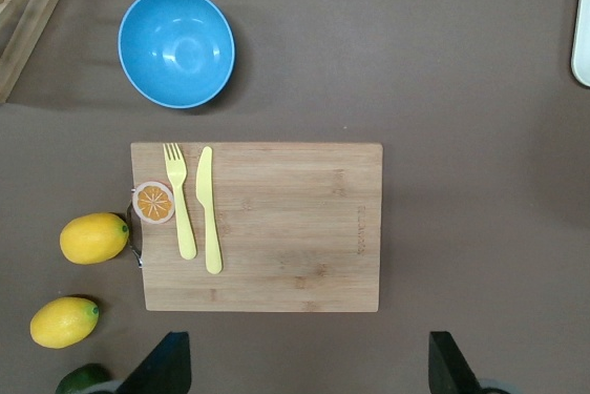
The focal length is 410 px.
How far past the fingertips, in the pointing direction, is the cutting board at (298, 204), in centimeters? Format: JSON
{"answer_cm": 38.1}

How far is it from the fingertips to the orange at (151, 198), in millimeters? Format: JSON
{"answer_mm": 444}

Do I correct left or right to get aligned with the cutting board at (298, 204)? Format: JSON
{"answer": "left"}

